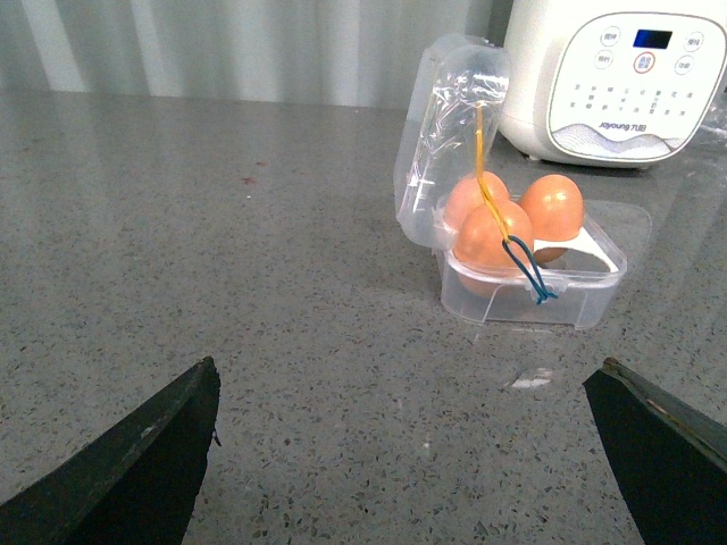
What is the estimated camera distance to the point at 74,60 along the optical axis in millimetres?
714

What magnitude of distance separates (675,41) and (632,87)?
0.047m

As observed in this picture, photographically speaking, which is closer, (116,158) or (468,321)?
(468,321)

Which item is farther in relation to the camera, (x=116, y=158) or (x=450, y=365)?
(x=116, y=158)

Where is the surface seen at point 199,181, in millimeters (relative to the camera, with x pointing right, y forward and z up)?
(-154, 426, 92)

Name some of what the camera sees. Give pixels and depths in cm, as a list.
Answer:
- box [577,304]: 24.6 cm

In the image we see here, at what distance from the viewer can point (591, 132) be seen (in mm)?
454

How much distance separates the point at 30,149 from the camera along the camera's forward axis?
487 millimetres

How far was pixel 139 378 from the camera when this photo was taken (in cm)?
20.9

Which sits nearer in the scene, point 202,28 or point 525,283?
point 525,283

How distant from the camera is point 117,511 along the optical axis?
0.065 m

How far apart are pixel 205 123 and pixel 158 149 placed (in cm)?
13.9

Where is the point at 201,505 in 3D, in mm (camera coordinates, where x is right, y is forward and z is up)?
(-57, 160, -81)

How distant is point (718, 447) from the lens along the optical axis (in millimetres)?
71

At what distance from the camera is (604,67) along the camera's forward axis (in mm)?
422

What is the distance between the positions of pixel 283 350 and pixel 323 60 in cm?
59.6

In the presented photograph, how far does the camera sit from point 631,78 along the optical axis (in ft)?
1.395

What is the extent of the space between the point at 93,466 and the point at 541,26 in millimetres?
520
